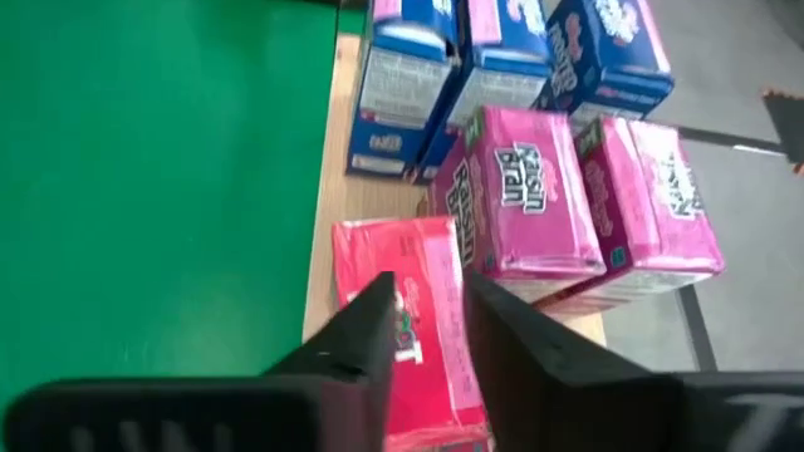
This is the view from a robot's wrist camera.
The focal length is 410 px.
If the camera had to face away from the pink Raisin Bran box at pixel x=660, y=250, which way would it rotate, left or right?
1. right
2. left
2
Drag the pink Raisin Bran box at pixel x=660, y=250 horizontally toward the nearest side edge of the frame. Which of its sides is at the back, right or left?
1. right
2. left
2
